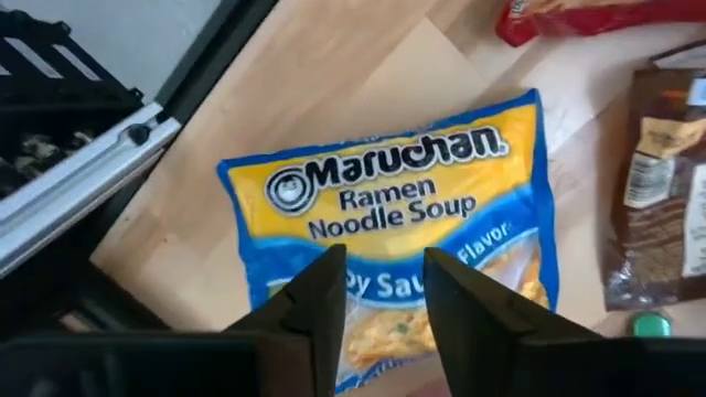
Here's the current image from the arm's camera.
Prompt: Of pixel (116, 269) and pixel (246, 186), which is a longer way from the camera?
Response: Pixel (116, 269)

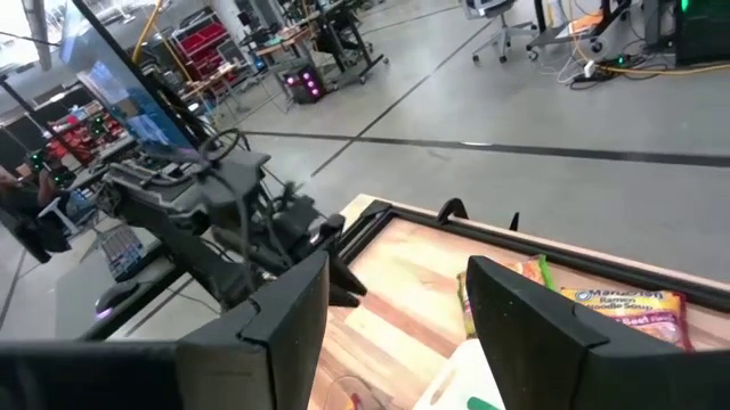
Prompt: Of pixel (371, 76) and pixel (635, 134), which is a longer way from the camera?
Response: Pixel (371, 76)

